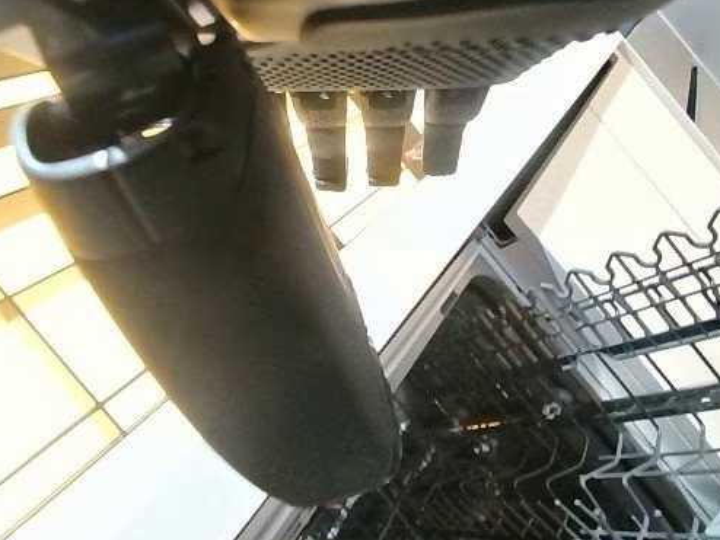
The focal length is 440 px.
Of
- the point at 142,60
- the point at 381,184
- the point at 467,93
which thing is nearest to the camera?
the point at 142,60

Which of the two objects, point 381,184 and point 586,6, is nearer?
point 586,6

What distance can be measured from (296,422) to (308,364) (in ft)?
0.04

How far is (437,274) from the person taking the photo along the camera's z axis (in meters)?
0.36

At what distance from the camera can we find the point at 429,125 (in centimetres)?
13.5

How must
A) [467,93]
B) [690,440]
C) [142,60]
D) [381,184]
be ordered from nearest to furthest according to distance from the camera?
1. [142,60]
2. [467,93]
3. [381,184]
4. [690,440]

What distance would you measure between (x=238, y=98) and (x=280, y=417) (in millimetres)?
49

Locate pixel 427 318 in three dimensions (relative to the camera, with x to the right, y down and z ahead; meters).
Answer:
(0.051, 0.037, 0.343)

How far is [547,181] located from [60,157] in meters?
0.57

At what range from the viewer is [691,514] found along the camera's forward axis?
17.38 inches

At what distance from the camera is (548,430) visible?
1.674 feet

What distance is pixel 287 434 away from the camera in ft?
0.24

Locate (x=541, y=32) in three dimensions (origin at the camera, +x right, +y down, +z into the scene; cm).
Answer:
(2.8, -3.6, 6.9)

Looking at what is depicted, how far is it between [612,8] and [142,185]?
0.219 feet

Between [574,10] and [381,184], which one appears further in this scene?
[381,184]

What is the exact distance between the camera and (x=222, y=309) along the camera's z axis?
0.207ft

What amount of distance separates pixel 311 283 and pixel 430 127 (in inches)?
3.39

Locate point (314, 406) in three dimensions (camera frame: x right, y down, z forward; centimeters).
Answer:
(-0.8, 2.3, 7.4)

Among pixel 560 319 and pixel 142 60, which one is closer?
pixel 142 60

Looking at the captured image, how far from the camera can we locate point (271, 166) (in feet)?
0.20

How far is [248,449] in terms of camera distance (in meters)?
0.07

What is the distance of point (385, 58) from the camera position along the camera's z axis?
77 millimetres

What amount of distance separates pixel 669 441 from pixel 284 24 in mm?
544
